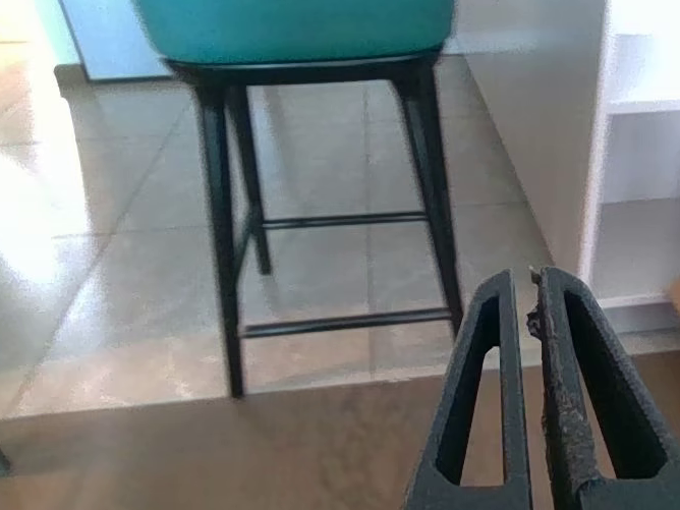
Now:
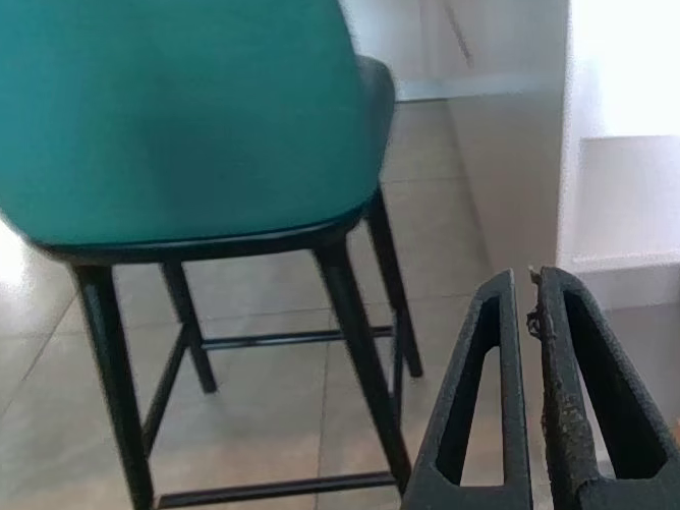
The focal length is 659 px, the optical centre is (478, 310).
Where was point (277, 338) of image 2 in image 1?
[332, 219]
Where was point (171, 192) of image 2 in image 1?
[301, 12]
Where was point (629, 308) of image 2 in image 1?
[642, 201]
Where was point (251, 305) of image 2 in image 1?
[295, 212]
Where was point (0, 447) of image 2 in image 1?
[81, 314]
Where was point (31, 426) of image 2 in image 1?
[106, 299]
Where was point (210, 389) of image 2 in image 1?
[266, 270]
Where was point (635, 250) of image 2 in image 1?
[661, 97]
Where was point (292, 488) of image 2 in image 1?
[360, 320]
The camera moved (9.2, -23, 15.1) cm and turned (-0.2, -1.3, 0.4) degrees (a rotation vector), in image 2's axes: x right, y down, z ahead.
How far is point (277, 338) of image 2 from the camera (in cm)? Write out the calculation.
In image 1: (332, 219)
Lens distortion: small
With the camera's turn undone = (332, 219) rotated by (0.2, 1.3, -0.4) degrees = (347, 218)
Parallax in y = 218 - 338 = -120 px
Pixels from centre = 218 - 310 = -92 px
Depth = (focal length · move down - pixels from centre · move ahead) / parallax = (659 · (-23) - (-92) · 15.1) / (-120) = (-15157 - (-1389.2)) / (-120) = -13767.8 / (-120) = 114.7 cm
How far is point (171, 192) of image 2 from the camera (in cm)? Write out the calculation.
In image 1: (301, 12)
Lens distortion: small
With the camera's turn undone = (301, 12) rotated by (0.2, 1.3, -0.4) degrees = (315, 12)
Parallax in y = 12 - 192 = -180 px
Pixels from centre = 12 - 310 = -298 px
Depth = (focal length · move down - pixels from centre · move ahead) / parallax = (659 · (-23) - (-298) · 15.1) / (-180) = (-15157 - (-4499.8)) / (-180) = -10657.2 / (-180) = 59.2 cm
